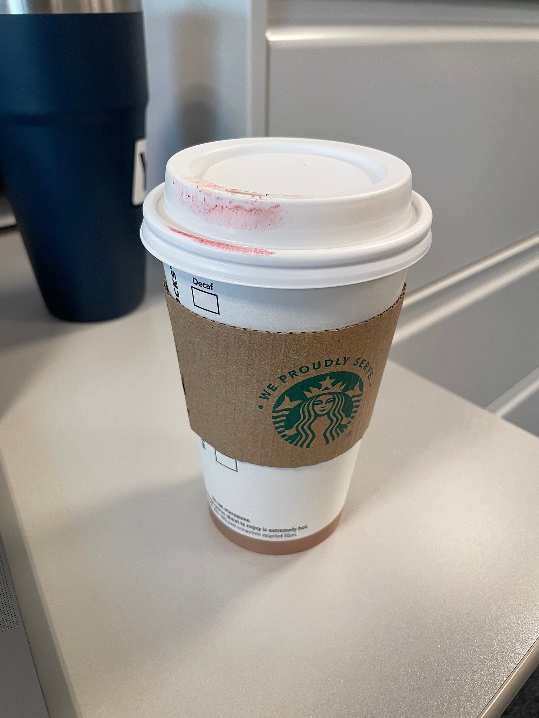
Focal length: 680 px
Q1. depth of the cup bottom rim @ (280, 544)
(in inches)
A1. 11.4in

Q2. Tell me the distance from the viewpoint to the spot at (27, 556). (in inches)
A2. 11.4in

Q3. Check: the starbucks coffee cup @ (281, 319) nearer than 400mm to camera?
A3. Yep

